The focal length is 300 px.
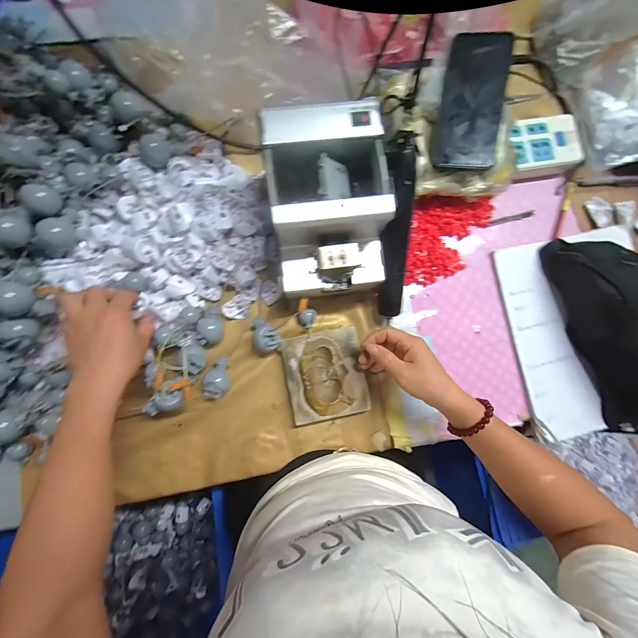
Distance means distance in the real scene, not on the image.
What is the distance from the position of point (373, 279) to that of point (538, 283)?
0.293 metres

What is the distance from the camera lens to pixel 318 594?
187 mm

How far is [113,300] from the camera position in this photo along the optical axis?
33.7 centimetres

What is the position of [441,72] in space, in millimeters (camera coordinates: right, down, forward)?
(166, -335, 405)

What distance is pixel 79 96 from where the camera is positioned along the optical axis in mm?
375

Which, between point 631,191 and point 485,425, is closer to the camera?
point 485,425

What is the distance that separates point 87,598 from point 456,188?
1.949ft

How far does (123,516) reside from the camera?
66.1 cm

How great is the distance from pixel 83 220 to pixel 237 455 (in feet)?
1.191

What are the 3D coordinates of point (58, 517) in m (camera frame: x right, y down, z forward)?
(-0.218, 0.167, 0.250)

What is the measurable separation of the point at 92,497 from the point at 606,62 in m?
0.964

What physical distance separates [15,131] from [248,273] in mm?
310

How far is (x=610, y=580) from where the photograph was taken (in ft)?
0.678

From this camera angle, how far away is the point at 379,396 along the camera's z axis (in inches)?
16.97

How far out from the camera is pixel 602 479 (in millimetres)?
721

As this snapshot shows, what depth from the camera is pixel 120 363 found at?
30.2cm

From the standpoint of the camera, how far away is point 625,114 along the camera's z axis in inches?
19.28

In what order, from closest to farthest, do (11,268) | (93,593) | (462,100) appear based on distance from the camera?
(93,593), (11,268), (462,100)

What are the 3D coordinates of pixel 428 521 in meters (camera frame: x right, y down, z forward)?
(0.078, 0.144, 0.212)

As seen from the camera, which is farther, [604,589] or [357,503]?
[357,503]

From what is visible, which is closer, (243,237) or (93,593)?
(93,593)

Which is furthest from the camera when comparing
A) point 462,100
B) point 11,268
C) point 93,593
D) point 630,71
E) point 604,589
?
point 630,71

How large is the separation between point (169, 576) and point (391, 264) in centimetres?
83.4
